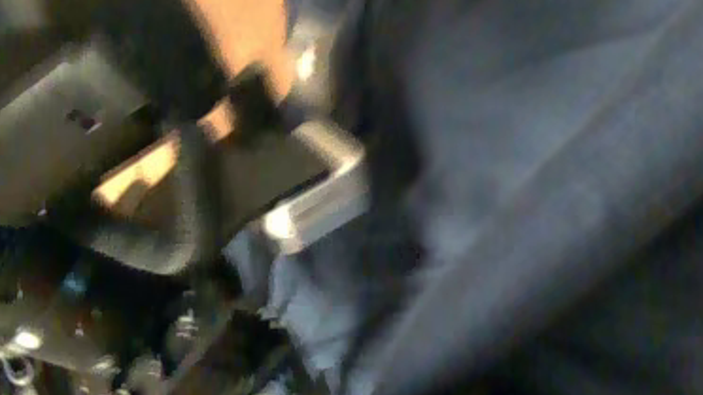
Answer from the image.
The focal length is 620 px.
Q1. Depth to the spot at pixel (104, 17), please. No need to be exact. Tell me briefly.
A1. Approximately 13 centimeters.

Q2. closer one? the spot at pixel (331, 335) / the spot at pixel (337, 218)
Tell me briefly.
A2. The spot at pixel (337, 218), I think.

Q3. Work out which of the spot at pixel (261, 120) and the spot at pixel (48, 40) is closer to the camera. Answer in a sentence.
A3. The spot at pixel (48, 40) is closest.

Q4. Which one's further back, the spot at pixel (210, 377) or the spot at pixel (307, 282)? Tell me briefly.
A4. Farther: the spot at pixel (307, 282)

